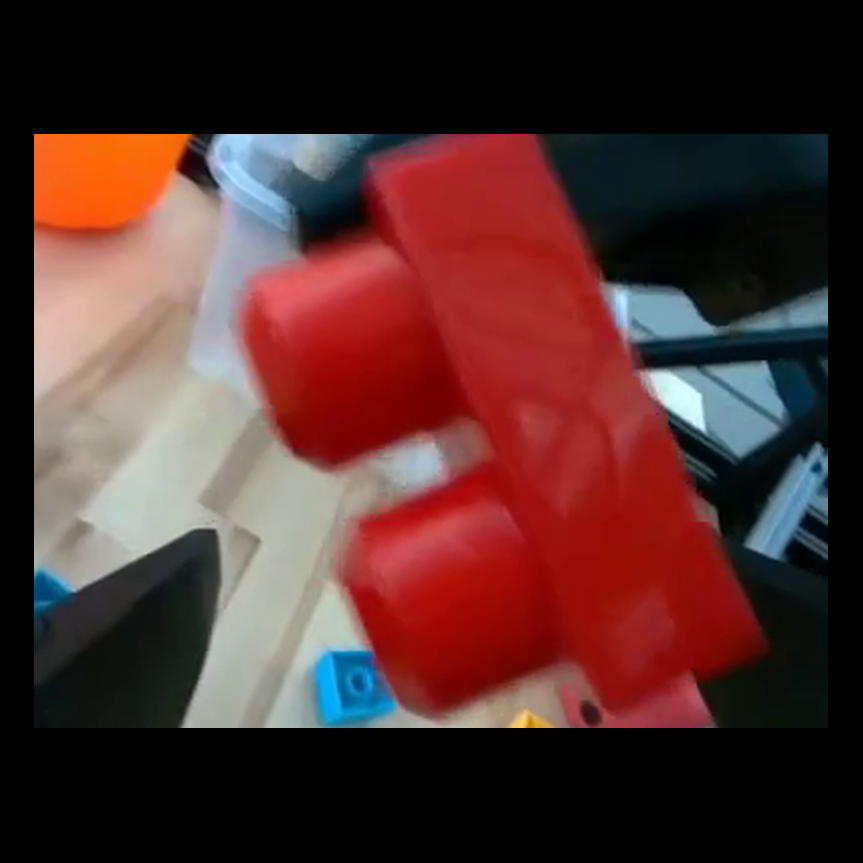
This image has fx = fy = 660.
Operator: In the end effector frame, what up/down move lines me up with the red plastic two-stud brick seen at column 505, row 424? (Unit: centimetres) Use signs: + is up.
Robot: +3.4
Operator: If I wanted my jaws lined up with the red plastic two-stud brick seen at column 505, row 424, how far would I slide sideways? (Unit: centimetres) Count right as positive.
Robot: +0.3
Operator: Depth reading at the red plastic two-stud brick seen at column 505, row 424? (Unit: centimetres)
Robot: 6.8
